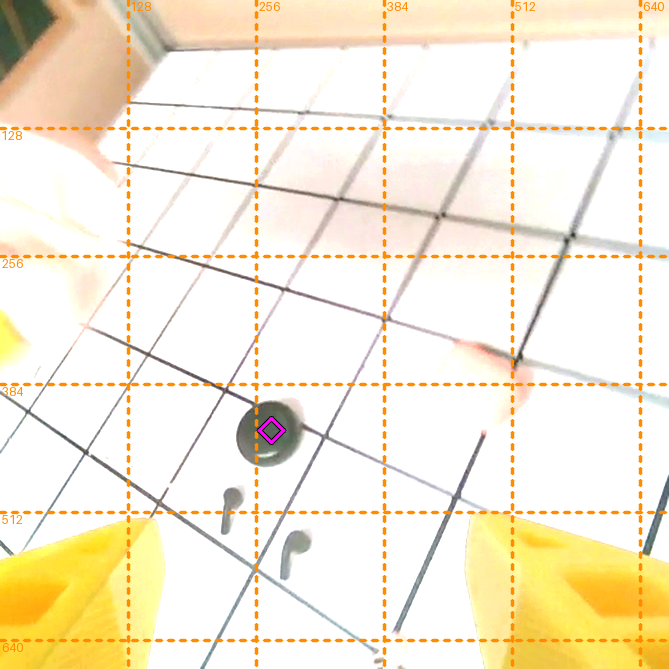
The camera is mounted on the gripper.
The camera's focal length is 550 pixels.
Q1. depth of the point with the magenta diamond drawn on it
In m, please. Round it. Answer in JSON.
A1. {"value_m": 0.39}

